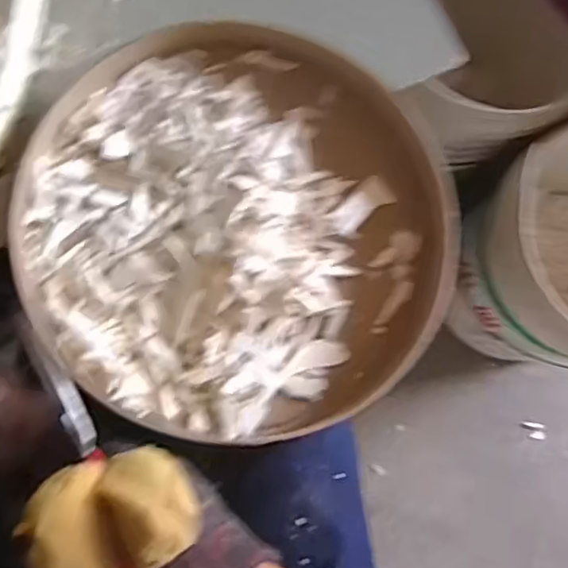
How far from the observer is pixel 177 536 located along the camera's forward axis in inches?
12.22

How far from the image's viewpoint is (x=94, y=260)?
432 millimetres

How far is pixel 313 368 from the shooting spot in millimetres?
442

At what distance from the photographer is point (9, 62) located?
41.0cm

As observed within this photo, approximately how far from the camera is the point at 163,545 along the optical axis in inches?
12.10

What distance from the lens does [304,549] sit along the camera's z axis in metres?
0.427

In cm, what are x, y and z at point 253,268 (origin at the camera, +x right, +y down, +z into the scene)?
(-2.2, -1.2, 42.7)

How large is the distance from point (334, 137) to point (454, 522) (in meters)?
0.708

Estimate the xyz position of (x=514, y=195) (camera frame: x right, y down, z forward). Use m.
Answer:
(0.262, -0.104, 0.718)

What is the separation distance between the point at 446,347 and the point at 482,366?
0.206ft

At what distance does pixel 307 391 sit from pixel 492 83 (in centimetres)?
71.7

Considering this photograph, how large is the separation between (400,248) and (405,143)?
79 mm

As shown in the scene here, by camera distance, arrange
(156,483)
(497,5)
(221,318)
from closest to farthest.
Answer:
(156,483) → (221,318) → (497,5)

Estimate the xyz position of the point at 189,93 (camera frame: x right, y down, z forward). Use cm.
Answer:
(-7.5, -15.2, 46.7)

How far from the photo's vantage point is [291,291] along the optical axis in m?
0.431

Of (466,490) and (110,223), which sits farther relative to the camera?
(466,490)

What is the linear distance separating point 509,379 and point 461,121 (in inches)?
16.59

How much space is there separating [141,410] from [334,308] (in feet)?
0.506

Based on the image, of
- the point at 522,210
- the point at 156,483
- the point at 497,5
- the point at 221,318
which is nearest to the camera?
the point at 156,483

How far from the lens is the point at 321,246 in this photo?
0.457m

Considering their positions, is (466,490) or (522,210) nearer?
(522,210)

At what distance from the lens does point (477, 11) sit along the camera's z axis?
913mm

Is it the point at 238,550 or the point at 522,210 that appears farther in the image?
the point at 522,210
